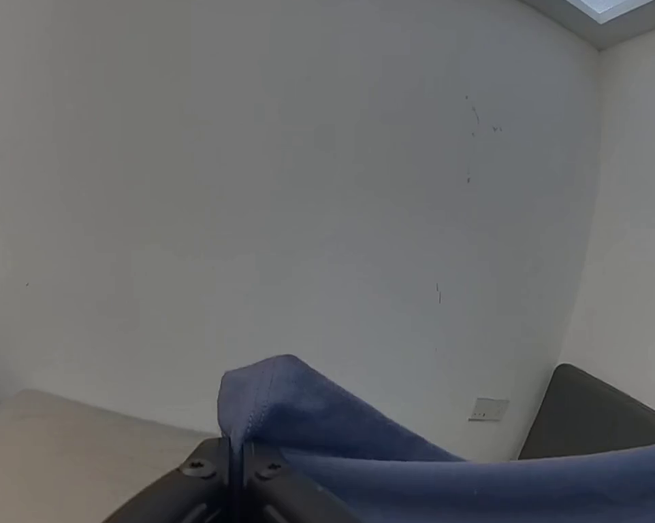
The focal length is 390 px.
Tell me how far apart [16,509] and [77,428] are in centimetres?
40.5

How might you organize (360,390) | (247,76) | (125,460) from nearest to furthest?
(125,460)
(247,76)
(360,390)

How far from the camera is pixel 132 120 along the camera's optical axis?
1035mm

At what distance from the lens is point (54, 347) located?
1054mm

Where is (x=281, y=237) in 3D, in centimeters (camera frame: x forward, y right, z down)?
(116.4, -13.7, -7.2)

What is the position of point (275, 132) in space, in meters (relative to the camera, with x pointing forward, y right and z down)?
(1.126, -0.146, -0.390)

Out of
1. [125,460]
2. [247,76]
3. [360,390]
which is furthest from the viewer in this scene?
[360,390]

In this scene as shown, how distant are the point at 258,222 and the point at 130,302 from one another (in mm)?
478

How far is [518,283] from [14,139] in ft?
6.048

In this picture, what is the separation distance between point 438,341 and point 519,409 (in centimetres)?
54.8

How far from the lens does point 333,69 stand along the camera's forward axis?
113.8 centimetres

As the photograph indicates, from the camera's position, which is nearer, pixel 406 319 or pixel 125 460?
pixel 125 460

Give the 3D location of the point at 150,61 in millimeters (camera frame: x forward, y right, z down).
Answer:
(1024, -524, -643)

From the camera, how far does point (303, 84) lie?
1125 millimetres

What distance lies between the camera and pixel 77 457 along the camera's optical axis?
82.8 centimetres

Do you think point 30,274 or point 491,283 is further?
point 491,283

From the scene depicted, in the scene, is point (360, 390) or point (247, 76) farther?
point (360, 390)

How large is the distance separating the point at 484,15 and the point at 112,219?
150.8 cm

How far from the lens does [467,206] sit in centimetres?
127.5

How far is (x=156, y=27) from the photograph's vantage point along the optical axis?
101.4cm

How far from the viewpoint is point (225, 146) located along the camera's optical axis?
1.101 meters

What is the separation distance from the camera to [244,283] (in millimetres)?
1157

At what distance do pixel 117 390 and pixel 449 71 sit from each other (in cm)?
156.9
